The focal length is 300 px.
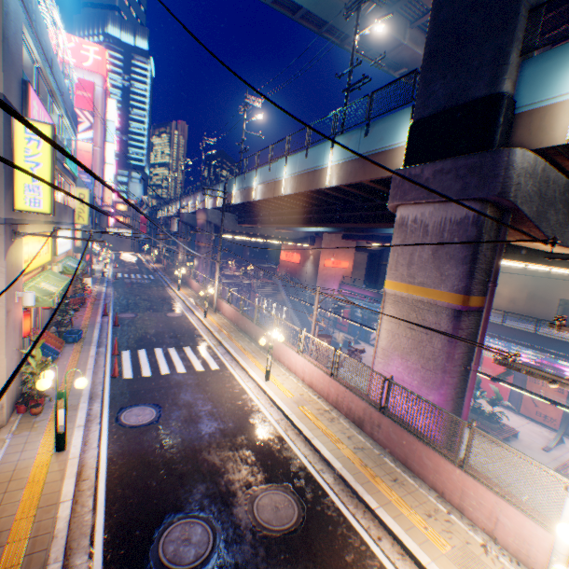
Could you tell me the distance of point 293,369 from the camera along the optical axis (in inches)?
557

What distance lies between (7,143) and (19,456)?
7.96 metres

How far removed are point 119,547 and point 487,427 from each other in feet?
81.2

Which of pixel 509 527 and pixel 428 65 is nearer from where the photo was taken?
pixel 509 527

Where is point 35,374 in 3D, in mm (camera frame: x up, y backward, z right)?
(-2760, -9049, -7636)

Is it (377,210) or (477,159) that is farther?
(377,210)

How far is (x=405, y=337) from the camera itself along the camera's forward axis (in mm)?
10796

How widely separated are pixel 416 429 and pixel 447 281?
4537mm

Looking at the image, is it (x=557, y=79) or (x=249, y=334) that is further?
(x=249, y=334)

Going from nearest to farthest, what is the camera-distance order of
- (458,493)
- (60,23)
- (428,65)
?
(458,493), (428,65), (60,23)

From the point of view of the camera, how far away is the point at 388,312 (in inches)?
452

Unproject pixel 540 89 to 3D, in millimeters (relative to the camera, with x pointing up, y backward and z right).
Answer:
(5286, -8193, 6918)

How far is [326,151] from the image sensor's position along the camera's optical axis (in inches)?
646

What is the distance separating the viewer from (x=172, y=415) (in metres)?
10.1

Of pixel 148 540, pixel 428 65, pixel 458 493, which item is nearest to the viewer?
pixel 148 540

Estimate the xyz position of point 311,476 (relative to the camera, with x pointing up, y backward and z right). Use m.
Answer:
(-5.27, -8.19, 0.73)

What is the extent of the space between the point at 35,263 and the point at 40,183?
437 centimetres

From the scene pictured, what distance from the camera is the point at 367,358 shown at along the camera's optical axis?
115 ft

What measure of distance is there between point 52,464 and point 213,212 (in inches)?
1247

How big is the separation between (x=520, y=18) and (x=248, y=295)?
37.6 meters

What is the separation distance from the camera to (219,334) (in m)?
18.6

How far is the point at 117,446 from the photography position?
839 cm

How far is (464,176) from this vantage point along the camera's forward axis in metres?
9.04
